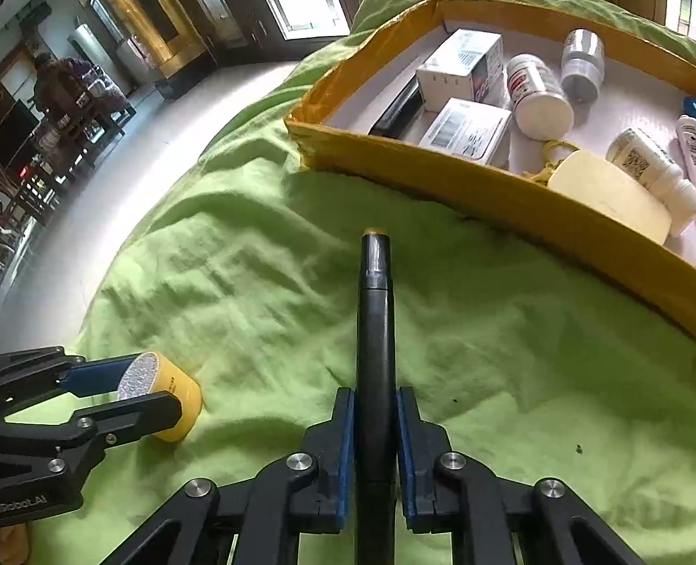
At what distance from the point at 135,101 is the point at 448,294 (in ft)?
12.662

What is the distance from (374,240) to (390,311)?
3.7 cm

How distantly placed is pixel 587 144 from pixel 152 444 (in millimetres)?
336

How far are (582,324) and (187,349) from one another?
21.9 centimetres

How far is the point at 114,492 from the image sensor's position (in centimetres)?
14.7

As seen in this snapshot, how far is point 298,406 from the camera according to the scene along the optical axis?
152 millimetres

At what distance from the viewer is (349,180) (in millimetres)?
200

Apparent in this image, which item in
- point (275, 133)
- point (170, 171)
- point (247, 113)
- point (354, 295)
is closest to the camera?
point (354, 295)

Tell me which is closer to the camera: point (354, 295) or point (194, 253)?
point (354, 295)

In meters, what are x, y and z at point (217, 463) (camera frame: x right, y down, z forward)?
(-0.072, 0.095, 0.148)

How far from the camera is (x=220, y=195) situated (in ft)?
0.742

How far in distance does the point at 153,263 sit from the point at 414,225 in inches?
7.48

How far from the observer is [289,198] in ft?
0.699

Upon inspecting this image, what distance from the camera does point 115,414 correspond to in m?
0.124

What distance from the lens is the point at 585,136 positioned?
16.2 centimetres

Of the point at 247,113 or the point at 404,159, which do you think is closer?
the point at 404,159

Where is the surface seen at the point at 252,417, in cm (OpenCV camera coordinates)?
(-5.1, 6.9, 15.7)

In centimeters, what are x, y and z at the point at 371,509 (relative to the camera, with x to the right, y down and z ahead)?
(0.7, 7.7, 9.2)

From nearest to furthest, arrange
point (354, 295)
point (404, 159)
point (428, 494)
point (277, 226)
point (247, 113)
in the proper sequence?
point (428, 494), point (404, 159), point (354, 295), point (277, 226), point (247, 113)

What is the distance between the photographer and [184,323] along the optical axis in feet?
0.653

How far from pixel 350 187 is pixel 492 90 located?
135mm

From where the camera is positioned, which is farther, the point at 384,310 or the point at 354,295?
the point at 354,295

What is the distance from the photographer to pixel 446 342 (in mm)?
146
